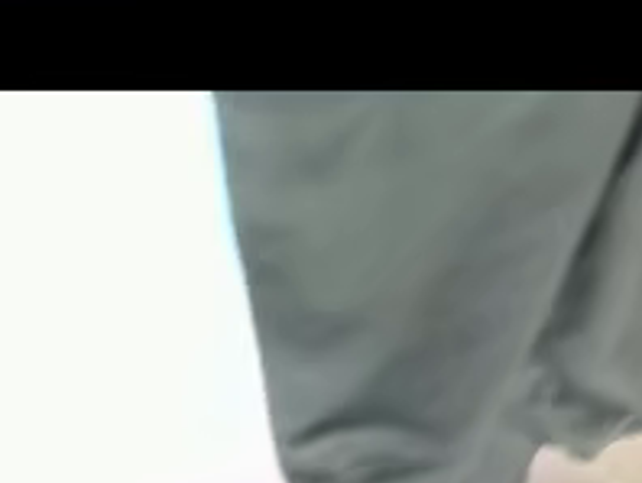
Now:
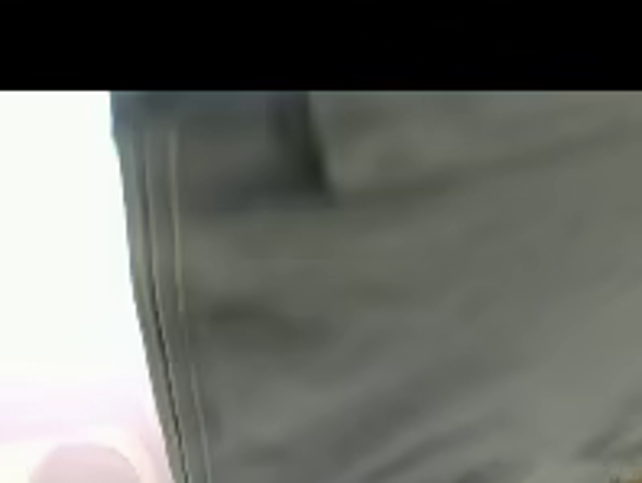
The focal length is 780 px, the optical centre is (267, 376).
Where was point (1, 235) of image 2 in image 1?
out of view
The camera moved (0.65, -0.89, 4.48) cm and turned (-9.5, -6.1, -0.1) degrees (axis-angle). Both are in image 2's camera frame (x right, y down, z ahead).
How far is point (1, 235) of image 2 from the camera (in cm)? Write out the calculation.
Same point in image 1: out of view, so can't triangulate
Depth by eye ≈ 18.8 cm
